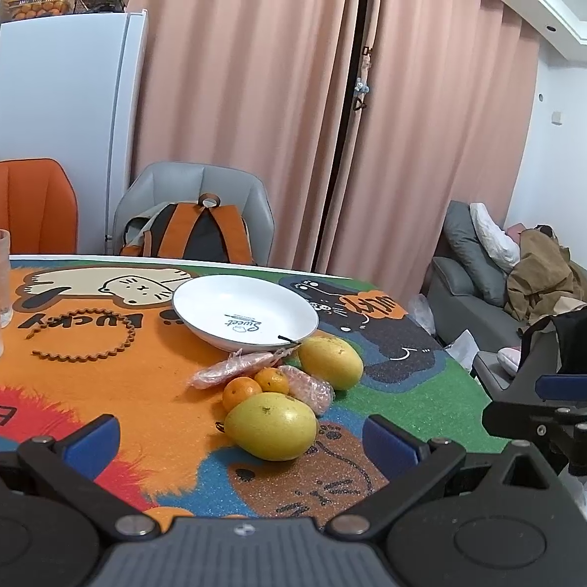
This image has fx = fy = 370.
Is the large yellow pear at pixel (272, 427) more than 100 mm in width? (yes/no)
No
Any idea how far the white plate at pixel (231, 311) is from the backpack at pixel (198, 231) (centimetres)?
48.9 cm
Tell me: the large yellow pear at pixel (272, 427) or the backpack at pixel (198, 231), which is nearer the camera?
The large yellow pear
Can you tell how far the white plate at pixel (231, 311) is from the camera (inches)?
22.2 in
